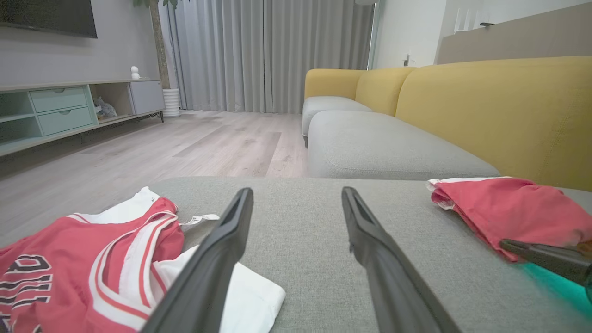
[request] Next: the point at (132,112) or the point at (296,68), which is closer to the camera?
[reply] point at (132,112)
[request] Need depth of the point at (148,55) from the camera. Answer in m. Leave out the unit.
[reply] 2.77
[request] distance from the point at (132,112) to the point at (296,68), in m? Leave out the unit.
[reply] 2.24
[request] Please tell me the depth of the point at (152,67) as seen from the camera. Answer in m. Leave out the unit.
[reply] 2.87
[request] What distance separates the point at (488,49) from the camera, in m? Leave out the unit.
[reply] 1.16
[request] how much farther is the point at (214,47) compared to the point at (516,252)
Answer in m. Leave out the unit.
[reply] 3.03
